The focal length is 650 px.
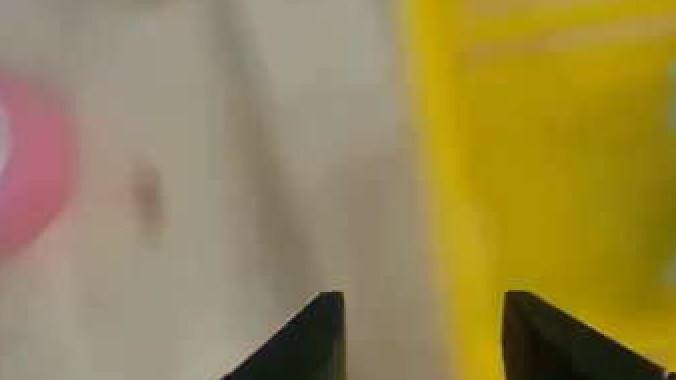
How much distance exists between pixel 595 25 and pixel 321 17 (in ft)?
0.30

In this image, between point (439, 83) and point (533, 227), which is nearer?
point (439, 83)

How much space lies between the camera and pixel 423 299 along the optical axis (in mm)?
206

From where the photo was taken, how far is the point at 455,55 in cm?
19.2

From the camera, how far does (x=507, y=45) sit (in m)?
0.20

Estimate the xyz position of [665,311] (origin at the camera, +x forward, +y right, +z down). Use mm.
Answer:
(192, 100, 37)

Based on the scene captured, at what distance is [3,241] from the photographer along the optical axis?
0.22m

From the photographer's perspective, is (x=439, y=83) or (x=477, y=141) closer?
(x=439, y=83)

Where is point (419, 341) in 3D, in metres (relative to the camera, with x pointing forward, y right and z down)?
(0.203, 0.026, 0.048)

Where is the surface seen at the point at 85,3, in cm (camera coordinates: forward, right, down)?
(24.6, -9.2, -6.8)

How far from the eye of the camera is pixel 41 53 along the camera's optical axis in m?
0.24

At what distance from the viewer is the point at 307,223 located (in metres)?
0.22

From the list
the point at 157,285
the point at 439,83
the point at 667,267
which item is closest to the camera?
the point at 439,83

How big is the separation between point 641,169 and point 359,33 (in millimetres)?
104

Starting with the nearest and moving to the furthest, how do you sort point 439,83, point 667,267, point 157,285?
1. point 439,83
2. point 667,267
3. point 157,285

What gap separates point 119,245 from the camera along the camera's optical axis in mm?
224

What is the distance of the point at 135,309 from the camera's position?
0.716 feet

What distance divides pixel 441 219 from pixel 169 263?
10.4 centimetres

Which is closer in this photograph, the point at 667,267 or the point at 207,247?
the point at 667,267

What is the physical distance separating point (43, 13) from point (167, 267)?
0.353ft

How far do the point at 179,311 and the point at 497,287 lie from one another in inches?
4.07

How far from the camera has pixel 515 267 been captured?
20.1 centimetres

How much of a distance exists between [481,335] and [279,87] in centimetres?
11.8
